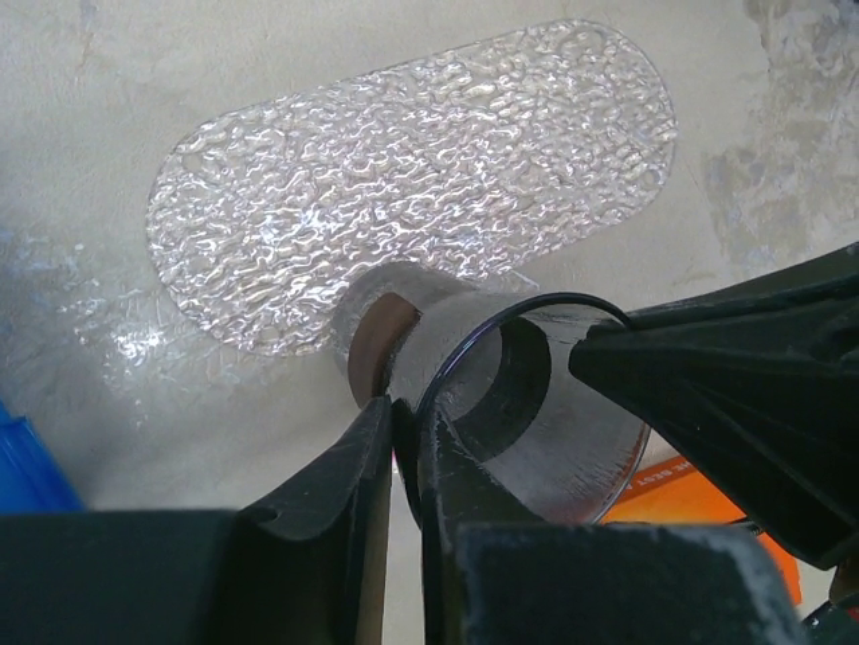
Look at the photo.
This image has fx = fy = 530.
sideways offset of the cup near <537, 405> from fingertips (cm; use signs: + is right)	4.5
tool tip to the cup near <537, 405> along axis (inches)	1.1
